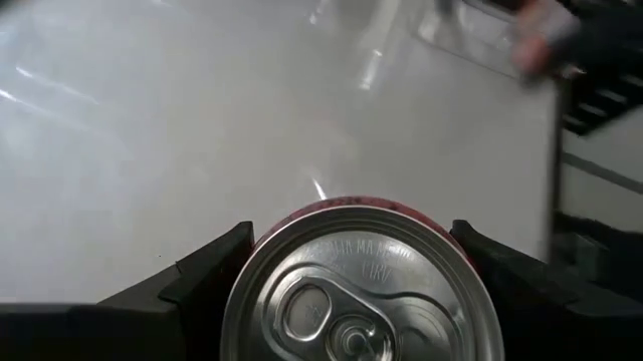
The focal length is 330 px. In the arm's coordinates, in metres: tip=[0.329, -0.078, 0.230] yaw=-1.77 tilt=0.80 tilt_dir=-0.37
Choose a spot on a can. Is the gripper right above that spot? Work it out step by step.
Can: pixel (358, 289)
Spot straight below the gripper: (295, 302)
Gap right in the picture ≈ -0.009 m, after correcting for the viewing angle (in raw pixels, the point is right of the landing spot)
Gap up in the picture ≈ -0.020 m, after correcting for the viewing angle (in raw pixels, the point is above the landing spot)
Picture right, in the arm's axes = (cos(yaw), sin(yaw)) = (cos(-1.77), sin(-1.77)) = (-0.198, -0.980)
Picture up, in the arm's axes = (-sin(yaw), cos(yaw)) = (0.980, -0.198)
Move = gap right × picture right + gap up × picture up = -0.009 × (-0.198, -0.980) + (-0.020) × (0.980, -0.198) = (-0.018, 0.013) m
New position = tip + move = (0.329, -0.078) + (-0.018, 0.013) = (0.311, -0.065) m
Length of the move = √((-0.018)² + 0.013²) = 0.022 m
Lined up (within 0.02 m)? 0.022 ≥ 0.02, so no
